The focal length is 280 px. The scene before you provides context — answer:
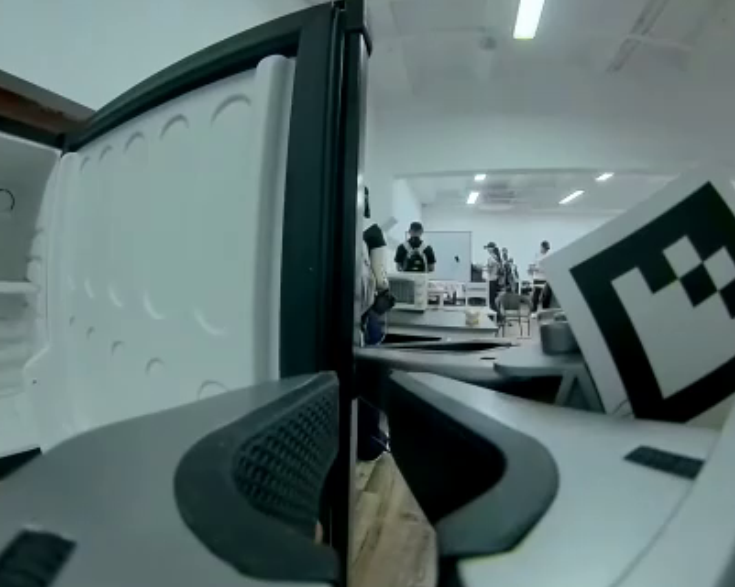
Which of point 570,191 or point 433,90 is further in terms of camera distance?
point 570,191

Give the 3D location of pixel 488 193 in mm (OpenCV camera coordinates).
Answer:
(1754, -1382, 3608)

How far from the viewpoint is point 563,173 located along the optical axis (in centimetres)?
227.7

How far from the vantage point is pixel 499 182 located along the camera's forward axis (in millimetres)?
3402

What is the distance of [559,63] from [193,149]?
3299 mm

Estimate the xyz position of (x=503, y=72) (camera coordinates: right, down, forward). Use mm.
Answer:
(1391, -2126, 2038)

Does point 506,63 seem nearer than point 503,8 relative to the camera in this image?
No

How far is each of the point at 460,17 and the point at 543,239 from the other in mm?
3170

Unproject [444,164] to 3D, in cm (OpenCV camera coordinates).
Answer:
(79.9, -129.3, 255.4)

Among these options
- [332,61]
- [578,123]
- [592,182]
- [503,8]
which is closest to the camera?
[332,61]

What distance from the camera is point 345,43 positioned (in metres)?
0.097

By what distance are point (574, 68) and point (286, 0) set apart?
2.876m

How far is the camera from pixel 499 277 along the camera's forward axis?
3713 millimetres

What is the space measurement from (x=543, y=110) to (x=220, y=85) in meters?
3.207

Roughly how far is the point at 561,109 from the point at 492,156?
0.920 m

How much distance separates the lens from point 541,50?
1660 millimetres

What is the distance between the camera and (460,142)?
2.457 meters

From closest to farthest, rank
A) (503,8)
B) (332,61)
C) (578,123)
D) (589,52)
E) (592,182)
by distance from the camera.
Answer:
(332,61)
(503,8)
(589,52)
(578,123)
(592,182)

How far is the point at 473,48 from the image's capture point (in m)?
1.756

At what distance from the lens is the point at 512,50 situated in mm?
1718

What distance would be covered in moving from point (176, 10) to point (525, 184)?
160.03 inches

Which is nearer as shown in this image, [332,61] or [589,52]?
[332,61]

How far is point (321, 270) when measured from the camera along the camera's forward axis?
0.362 feet
